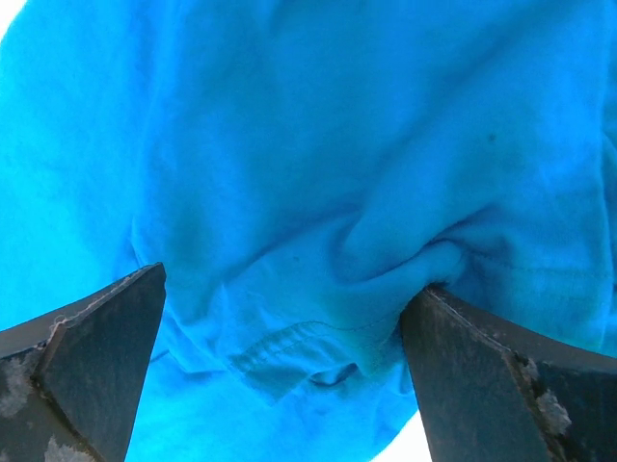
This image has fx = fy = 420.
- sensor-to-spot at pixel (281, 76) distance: 4.9 inches
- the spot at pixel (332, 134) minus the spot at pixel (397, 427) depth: -1.4 inches
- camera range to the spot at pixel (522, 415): 2.9 inches
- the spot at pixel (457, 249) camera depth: 5.0 inches
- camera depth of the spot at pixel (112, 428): 4.1 inches
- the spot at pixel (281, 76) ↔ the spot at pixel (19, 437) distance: 4.2 inches
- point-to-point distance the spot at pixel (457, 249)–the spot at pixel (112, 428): 4.2 inches
